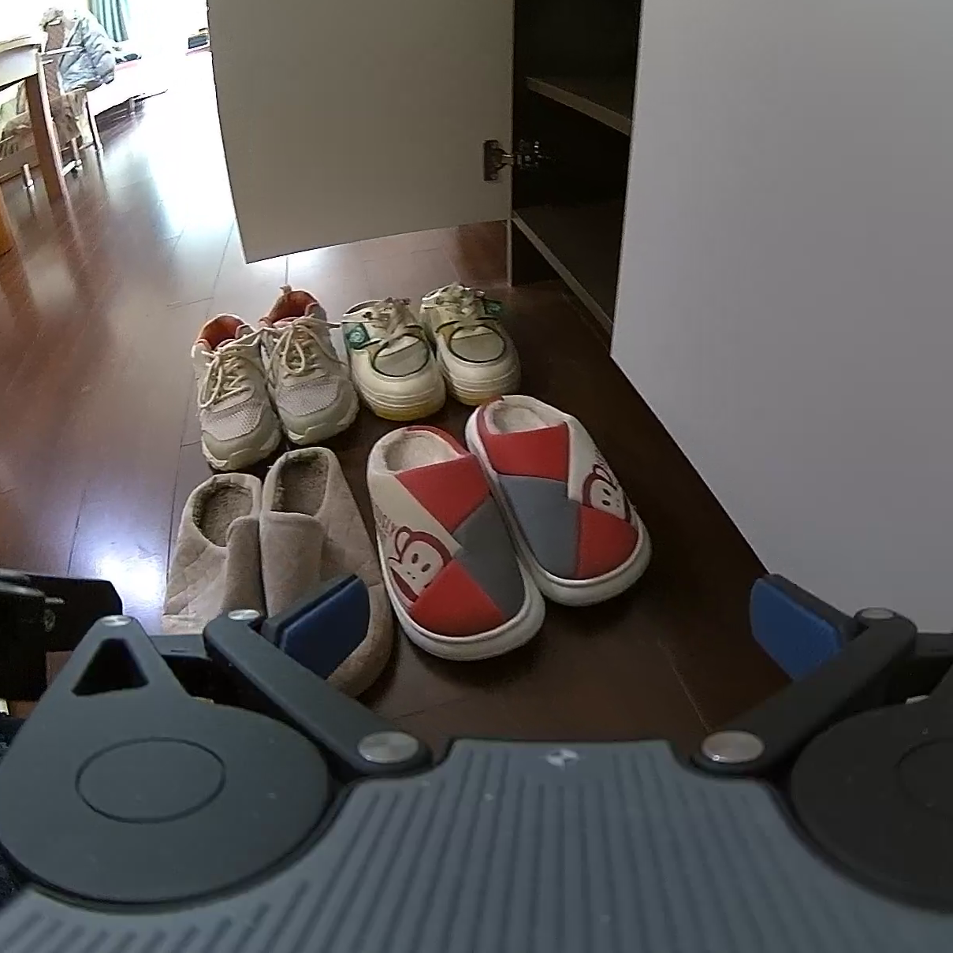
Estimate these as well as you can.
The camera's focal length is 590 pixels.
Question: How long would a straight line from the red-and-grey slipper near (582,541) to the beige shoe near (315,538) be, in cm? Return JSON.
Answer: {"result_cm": 24.3}

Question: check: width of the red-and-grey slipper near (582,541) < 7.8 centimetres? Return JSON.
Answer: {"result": false}

